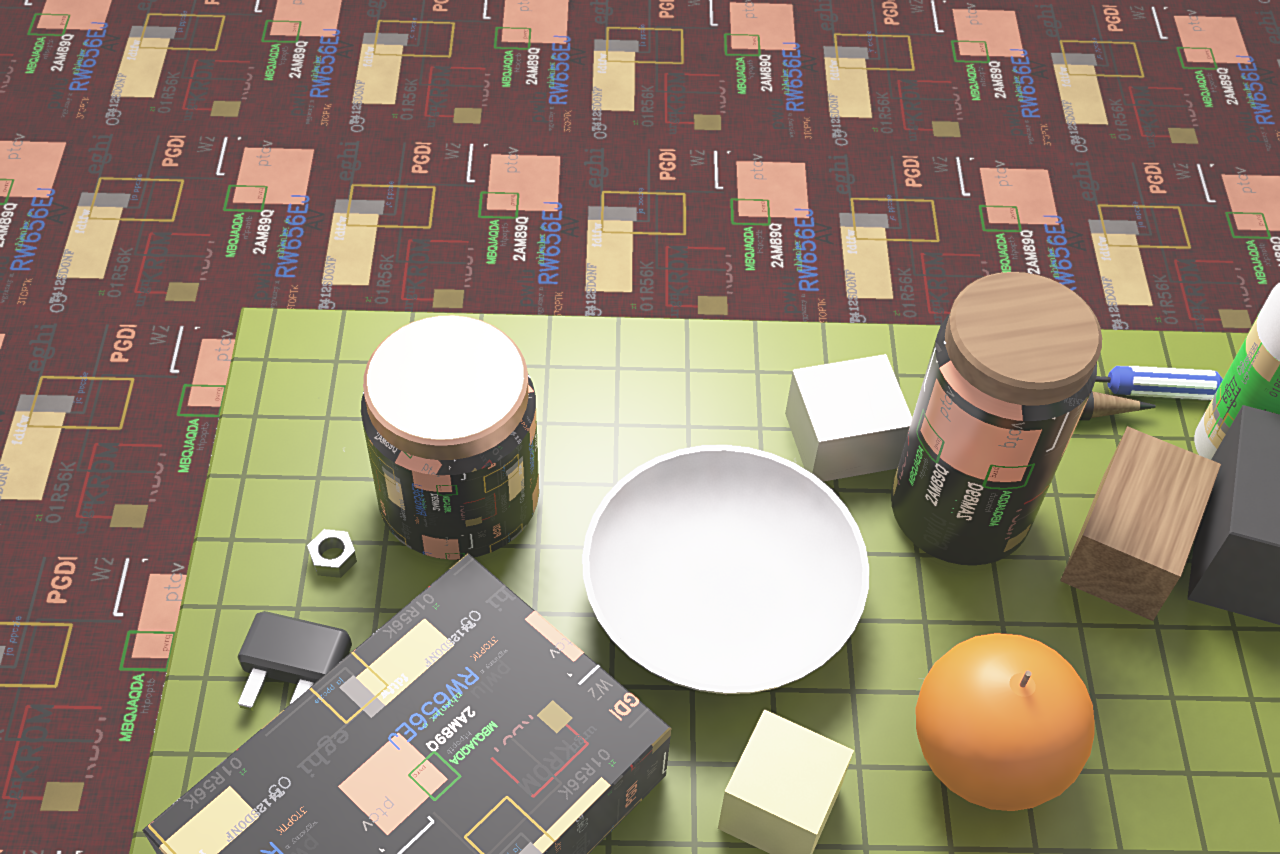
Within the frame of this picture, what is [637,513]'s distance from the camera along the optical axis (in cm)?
73.3

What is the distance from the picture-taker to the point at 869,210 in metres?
1.89

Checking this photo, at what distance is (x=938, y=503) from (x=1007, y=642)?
82mm

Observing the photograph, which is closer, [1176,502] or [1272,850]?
[1272,850]

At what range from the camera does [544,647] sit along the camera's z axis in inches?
25.67

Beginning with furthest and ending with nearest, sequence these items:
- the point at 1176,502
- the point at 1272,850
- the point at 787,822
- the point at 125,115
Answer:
the point at 125,115
the point at 1176,502
the point at 1272,850
the point at 787,822

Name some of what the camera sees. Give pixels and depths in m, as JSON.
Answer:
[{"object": "jar", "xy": [451, 436], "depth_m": 0.657}, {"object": "cube", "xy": [783, 787], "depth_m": 0.629}]

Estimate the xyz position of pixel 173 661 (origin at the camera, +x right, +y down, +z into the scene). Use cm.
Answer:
(-21.0, 10.6, 69.8)

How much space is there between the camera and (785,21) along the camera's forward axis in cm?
209.5

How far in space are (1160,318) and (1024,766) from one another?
4.246 ft

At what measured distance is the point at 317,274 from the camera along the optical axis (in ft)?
5.92

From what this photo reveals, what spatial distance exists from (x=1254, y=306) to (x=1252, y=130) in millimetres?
307

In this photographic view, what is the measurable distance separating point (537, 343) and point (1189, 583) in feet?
1.13

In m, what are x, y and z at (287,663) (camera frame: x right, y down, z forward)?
(-0.155, 0.104, 0.682)

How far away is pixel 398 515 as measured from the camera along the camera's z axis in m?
0.71

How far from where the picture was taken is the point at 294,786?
612 millimetres

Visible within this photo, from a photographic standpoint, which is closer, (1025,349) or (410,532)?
(1025,349)

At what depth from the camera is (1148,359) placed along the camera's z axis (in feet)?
2.69
